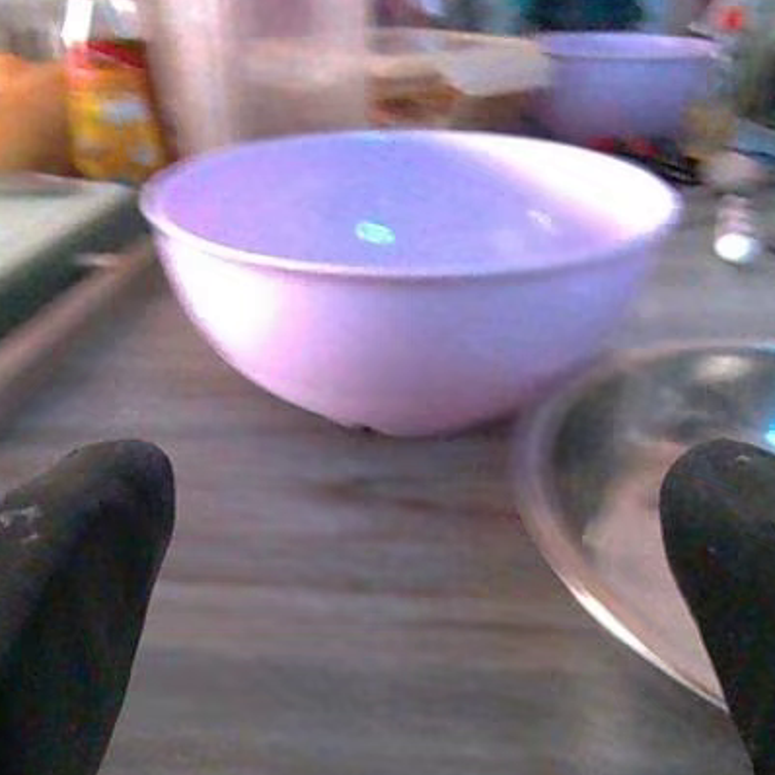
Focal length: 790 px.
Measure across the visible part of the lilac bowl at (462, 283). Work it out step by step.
Real size ≈ 11.4 cm
Edge pixels: (172, 283), (639, 283)
Size in the image = 639 - 172 = 467 px
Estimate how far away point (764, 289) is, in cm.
31.4
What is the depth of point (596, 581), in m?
0.13
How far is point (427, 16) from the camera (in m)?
0.56
